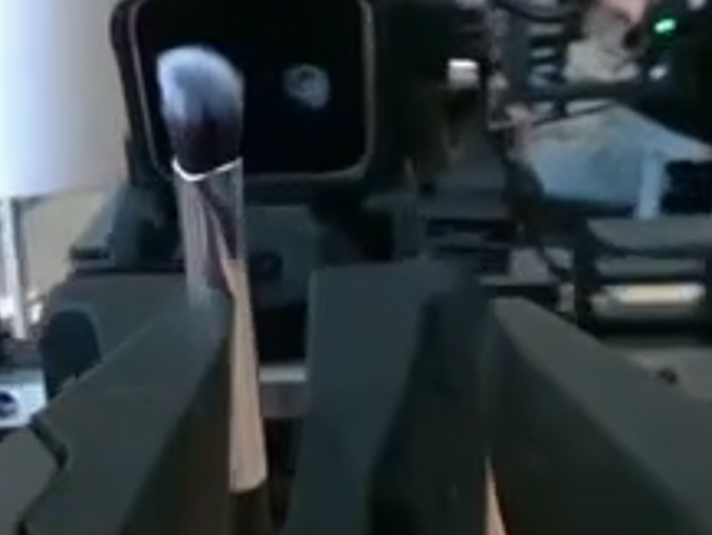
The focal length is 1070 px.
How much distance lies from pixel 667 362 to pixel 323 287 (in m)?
0.066

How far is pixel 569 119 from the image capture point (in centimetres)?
211.9

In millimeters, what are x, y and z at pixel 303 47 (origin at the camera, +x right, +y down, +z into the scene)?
(-10, -39, 188)

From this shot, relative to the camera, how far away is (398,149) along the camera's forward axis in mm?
206

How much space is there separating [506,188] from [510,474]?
1.834 ft

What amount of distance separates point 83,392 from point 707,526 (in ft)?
0.146

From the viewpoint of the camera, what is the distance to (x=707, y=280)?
0.642 feet

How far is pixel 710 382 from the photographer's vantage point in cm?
19.8

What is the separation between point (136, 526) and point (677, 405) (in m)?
0.042

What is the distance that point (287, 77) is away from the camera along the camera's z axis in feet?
0.629

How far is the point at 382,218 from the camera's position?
0.207 metres

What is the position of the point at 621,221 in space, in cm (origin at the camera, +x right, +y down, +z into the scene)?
(4.7, -0.9, 19.6)

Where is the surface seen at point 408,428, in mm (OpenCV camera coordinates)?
(8, 25, 174)

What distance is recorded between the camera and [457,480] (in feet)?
0.603

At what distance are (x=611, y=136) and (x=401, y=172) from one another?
1.926 m

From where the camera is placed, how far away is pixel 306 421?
0.166 metres

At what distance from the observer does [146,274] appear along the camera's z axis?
0.653ft

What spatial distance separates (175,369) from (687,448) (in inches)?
1.53
